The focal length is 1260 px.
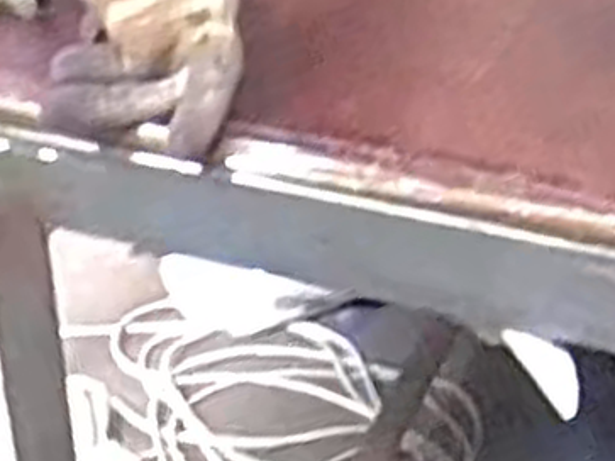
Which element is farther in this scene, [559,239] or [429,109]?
[429,109]

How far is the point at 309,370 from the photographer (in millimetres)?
1514

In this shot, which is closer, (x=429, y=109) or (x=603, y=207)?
(x=603, y=207)

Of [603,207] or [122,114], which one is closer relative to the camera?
[603,207]

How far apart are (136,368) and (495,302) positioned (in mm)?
1046

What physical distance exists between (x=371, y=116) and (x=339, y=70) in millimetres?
45

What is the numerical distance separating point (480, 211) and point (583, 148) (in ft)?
0.207

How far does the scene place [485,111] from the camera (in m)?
0.551

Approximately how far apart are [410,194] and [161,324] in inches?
43.90

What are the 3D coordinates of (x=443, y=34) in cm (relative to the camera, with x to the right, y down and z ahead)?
(6.7, -9.7, 62.1)

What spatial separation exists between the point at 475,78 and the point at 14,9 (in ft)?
0.759

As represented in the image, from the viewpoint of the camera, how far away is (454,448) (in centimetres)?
135.7

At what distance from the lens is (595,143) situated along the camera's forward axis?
0.527 m

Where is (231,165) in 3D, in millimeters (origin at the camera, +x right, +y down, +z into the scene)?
(-31, -27, 532)

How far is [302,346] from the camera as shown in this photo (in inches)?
60.63

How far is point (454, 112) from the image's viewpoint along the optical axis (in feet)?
1.796

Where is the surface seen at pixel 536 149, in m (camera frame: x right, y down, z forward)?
(0.096, -0.034, 0.523)

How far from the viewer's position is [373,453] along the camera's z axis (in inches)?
54.15

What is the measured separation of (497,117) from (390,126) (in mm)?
47

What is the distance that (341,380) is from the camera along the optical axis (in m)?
1.493

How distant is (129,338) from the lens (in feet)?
5.145
